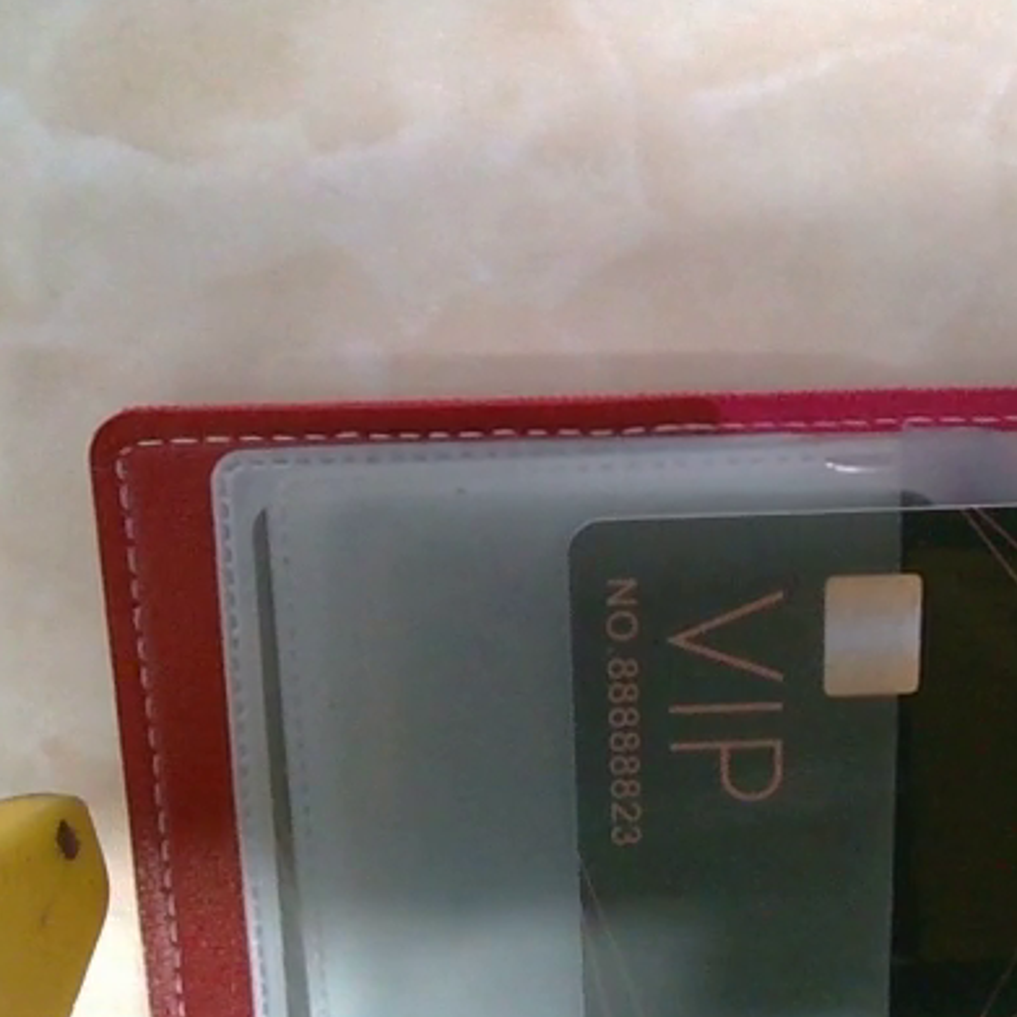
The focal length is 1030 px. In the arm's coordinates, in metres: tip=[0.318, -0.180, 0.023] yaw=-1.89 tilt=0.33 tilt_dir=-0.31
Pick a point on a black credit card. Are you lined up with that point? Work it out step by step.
Black credit card: at (825, 784)
Where the gripper would land: (607, 838)
Offset right in the picture ≈ 0.020 m
Offset up in the picture ≈ 0.006 m
Picture right, in the arm's axes = (cos(yaw), sin(yaw)) = (cos(-1.89), sin(-1.89)) = (-0.314, -0.949)
Picture up, in the arm's axes = (-sin(yaw), cos(yaw)) = (0.949, -0.314)
Move = offset right * picture right + offset up * picture up = 0.020 * (-0.314, -0.949) + 0.006 * (0.949, -0.314) = (-0.001, -0.021) m
Goal = tip + move = (0.318, -0.180) + (-0.001, -0.021) = (0.317, -0.201) m
Length of the move = sqrt((-0.001)^2 + (-0.021)^2) = 0.021 m
Lined up (within 0.02 m)? 0.021 >= 0.02, so no
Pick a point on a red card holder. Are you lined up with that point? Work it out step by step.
Red card holder: at (167, 706)
Where the gripper would land: (607, 838)
Offset right in the picture ≈ -0.043 m
Offset up in the picture ≈ 0.012 m
Picture right, in the arm's axes = (cos(yaw), sin(yaw)) = (cos(-1.89), sin(-1.89)) = (-0.314, -0.949)
Picture up, in the arm's axes = (-sin(yaw), cos(yaw)) = (0.949, -0.314)
Move = offset right * picture right + offset up * picture up = -0.043 * (-0.314, -0.949) + 0.012 * (0.949, -0.314) = (0.025, 0.037) m
Goal = tip + move = (0.318, -0.180) + (0.025, 0.037) = (0.343, -0.143) m
Length of the move = sqrt(0.025^2 + 0.037^2) = 0.045 m
Lined up (within 0.02 m)? 0.045 >= 0.02, so no
